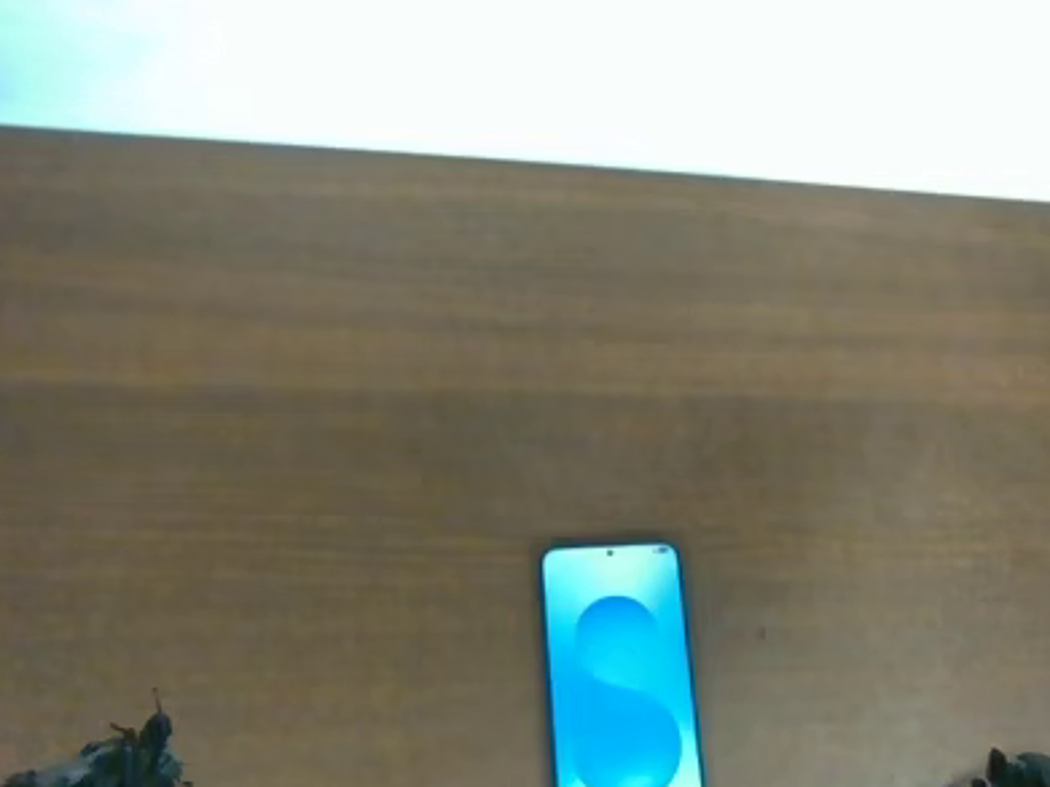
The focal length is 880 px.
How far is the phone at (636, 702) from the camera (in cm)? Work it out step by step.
Actual span ≈ 7.3 cm
Edges: (553, 711), (694, 696)
Span in pixels = √((694 − 553)² + (711 − 696)²) = 142 px
Distance = focal length × actual span / span in pixels = 880 × 7.3 / 142 = 45.2 cm
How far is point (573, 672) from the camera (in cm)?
44.2
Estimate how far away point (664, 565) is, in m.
0.466
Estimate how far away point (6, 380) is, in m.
0.437
